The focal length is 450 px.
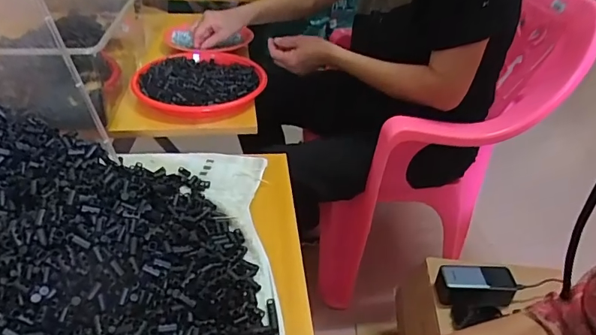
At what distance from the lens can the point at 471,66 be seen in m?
0.79

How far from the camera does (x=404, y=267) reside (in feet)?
4.40

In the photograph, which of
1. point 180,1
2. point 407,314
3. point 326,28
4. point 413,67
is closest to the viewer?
point 413,67

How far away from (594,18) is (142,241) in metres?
0.85

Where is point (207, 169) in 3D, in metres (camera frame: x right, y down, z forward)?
(-0.131, 0.003, 0.659)

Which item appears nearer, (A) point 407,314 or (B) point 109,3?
(A) point 407,314

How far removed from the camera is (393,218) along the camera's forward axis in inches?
52.47

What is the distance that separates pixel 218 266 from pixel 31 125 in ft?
0.95

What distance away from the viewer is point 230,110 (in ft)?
2.53

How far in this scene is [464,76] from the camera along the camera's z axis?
0.80 m

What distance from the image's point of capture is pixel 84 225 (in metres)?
0.47

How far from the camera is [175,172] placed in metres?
0.64

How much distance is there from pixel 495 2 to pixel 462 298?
53.6cm

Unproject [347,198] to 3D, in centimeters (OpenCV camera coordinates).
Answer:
(9.8, 6.2, 90.7)

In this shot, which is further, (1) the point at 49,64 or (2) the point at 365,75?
(2) the point at 365,75

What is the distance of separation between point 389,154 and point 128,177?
45.5 centimetres

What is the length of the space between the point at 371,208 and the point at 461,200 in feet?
0.78

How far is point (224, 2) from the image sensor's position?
141.0 centimetres

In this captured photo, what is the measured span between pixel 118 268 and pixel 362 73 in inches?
22.43

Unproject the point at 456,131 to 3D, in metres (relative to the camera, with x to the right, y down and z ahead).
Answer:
(0.284, -0.065, 0.818)

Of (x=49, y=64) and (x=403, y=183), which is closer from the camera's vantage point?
(x=49, y=64)

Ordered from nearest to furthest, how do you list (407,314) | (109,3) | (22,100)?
(22,100)
(407,314)
(109,3)

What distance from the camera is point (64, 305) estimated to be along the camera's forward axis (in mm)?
435
